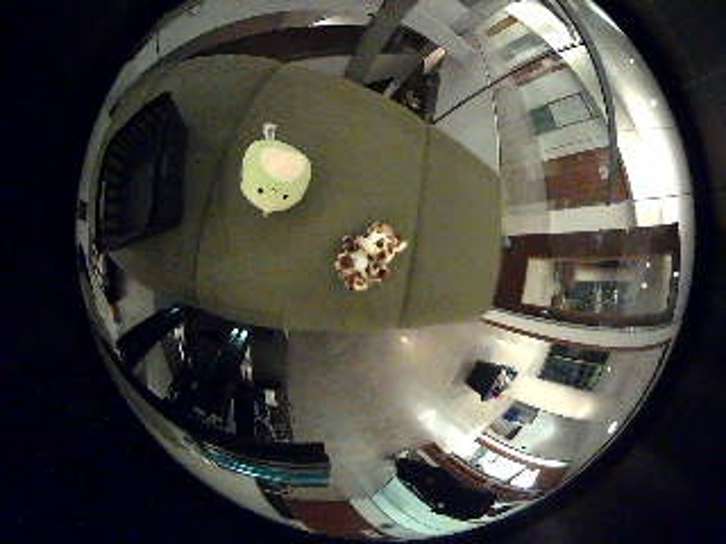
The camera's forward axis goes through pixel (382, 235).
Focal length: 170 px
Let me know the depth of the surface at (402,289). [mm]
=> about 483 mm
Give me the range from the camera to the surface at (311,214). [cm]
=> about 38 cm
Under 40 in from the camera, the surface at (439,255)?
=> yep
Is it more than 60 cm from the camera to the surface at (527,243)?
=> yep
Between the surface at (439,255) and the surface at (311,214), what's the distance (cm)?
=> about 41 cm
